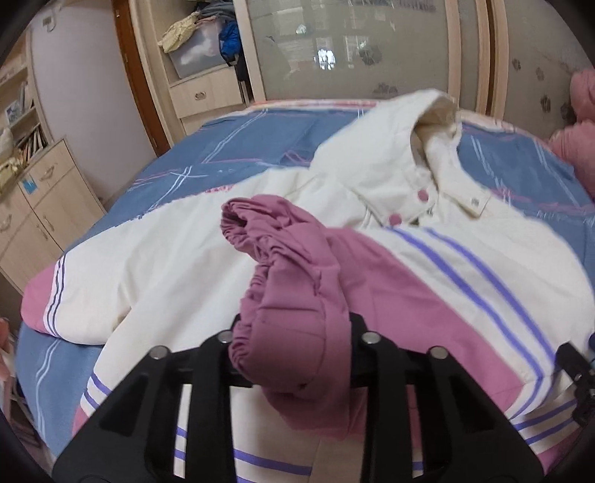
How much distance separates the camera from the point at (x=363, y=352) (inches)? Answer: 3.0in
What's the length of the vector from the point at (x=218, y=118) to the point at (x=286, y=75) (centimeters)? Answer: 31.3cm
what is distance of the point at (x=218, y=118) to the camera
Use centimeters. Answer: 75.0cm
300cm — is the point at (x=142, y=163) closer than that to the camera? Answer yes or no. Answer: yes
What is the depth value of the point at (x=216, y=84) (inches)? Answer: 33.7in
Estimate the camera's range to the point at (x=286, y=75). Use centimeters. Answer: 73.7cm
